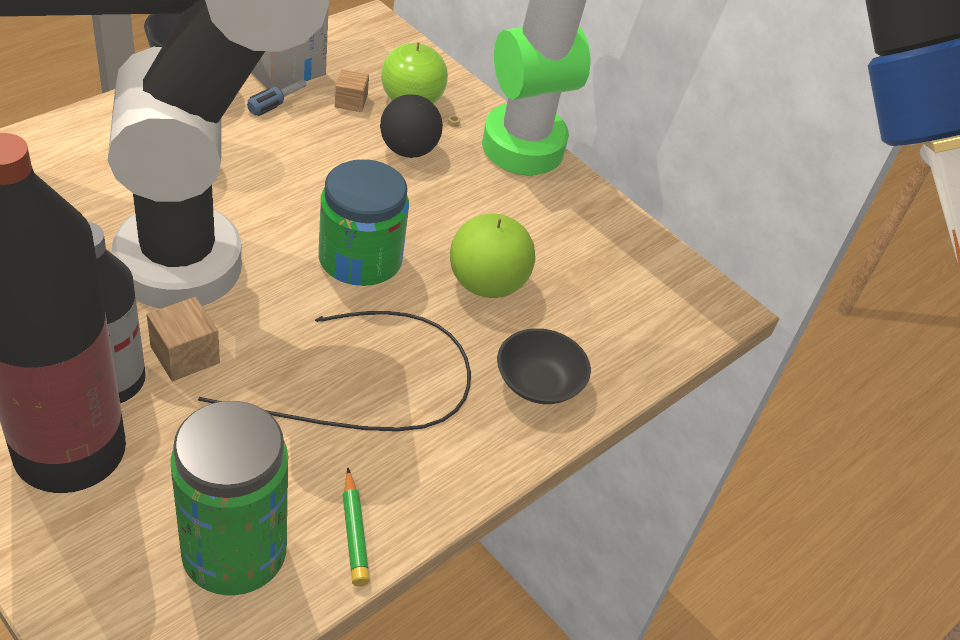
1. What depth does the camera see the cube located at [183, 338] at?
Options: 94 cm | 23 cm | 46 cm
94 cm
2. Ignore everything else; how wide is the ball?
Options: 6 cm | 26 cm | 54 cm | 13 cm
6 cm
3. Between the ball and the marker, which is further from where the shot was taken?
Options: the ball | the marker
the ball
